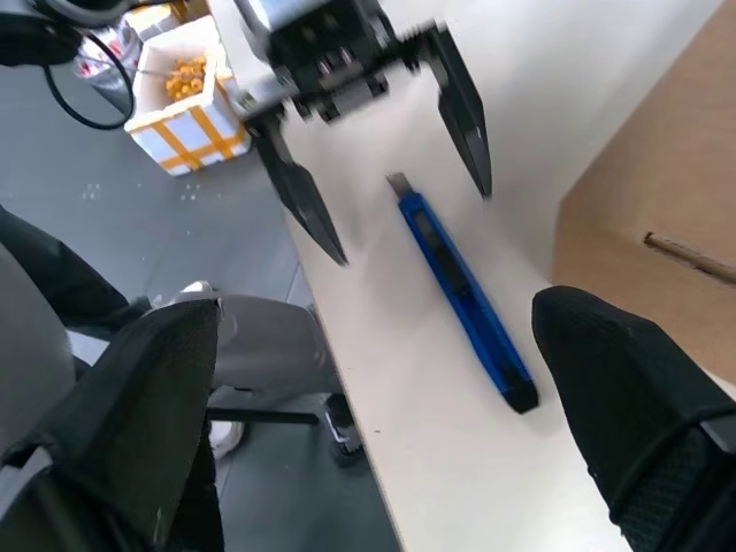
Q1. Now find how far the blue cutter at (497, 353) is from the box at (188, 135). In m, please. A rough figure will do.
A1. 1.31 metres

Q2. Work out how far the blue cutter at (497, 353) is from the camera's viewpoint. In m, please. A rough figure will do.
A2. 0.20 metres

Q3. Tell me the distance from the viewpoint to the box at (188, 135). In m, please. A rough figure will do.
A3. 1.30 metres

Q4. Quick one: is the blue cutter at (497, 353) under 0.04 metres wide? Write 1 for yes and 0 for no.
A4. 1

